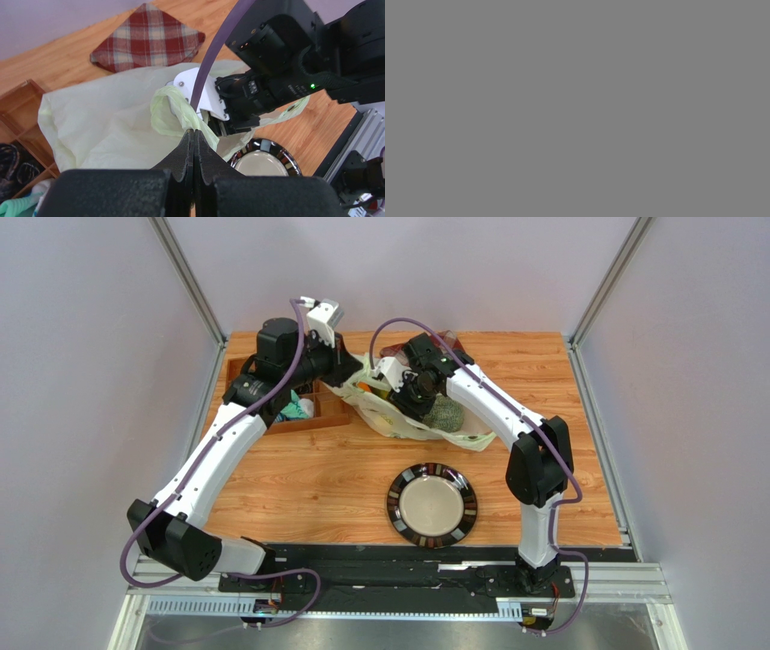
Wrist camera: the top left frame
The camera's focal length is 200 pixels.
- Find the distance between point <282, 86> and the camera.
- Looking through the camera, point <282, 86> is about 19.9 cm away.
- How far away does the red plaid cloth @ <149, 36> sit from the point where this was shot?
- The red plaid cloth @ <149, 36> appears at a camera distance of 53.6 cm.
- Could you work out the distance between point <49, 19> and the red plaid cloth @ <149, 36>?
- Taking depth into account, point <49, 19> and the red plaid cloth @ <149, 36> are 22.8 cm apart.
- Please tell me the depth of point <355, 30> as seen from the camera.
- The camera is separated from point <355, 30> by 16.2 cm.
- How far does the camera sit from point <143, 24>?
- Along the camera's viewing axis, point <143, 24> is 54.4 cm out.
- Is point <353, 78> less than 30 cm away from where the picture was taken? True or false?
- true
